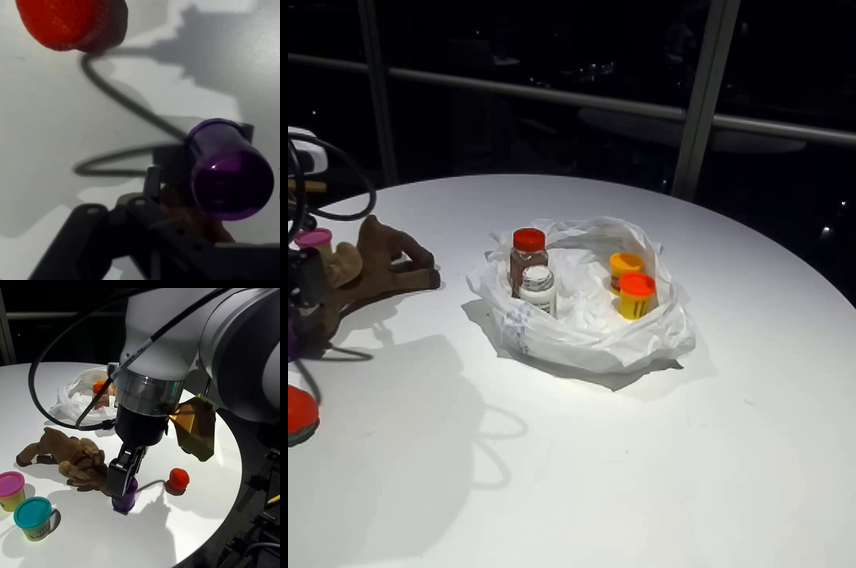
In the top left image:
Please estimate how far point (251, 83) lies from the purple cup at (231, 182). Report lengths in millimetres. Answer in a sentence. My estimate is 75 millimetres.
i need the depth for point (64, 17)
Report lengths in millimetres. Tell me briefly. Roughly 137 millimetres from the viewpoint.
So is the purple cup at (231, 182) further from the camera than 300 millimetres, would you say? Write 1 for yes and 0 for no. 0
How far apart are point (4, 245) and point (64, 17) in real space, point to point (millimetres)? Tell me briefly. Around 198 millimetres.
Does the camera see point (145, 150) from a shorter distance than point (238, 49)? Write 1 for yes and 0 for no. 0
